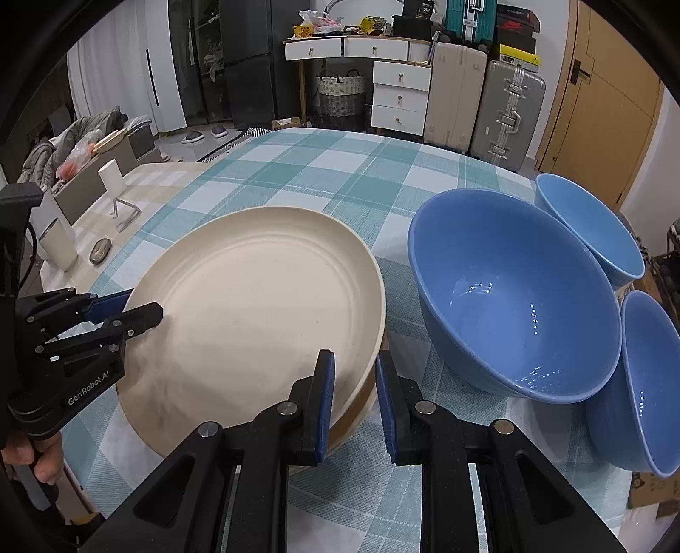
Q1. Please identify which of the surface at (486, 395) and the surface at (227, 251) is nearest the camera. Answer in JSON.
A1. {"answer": "surface at (486, 395)"}

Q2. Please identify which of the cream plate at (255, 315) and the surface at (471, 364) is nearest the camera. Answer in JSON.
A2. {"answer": "surface at (471, 364)"}

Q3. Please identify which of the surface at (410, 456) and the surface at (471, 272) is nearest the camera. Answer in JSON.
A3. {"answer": "surface at (410, 456)"}

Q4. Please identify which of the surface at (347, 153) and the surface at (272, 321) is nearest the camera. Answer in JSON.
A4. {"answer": "surface at (272, 321)"}

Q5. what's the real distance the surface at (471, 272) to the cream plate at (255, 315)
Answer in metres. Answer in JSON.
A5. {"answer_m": 0.184}

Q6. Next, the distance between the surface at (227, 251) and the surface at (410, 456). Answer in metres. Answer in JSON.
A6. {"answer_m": 0.210}

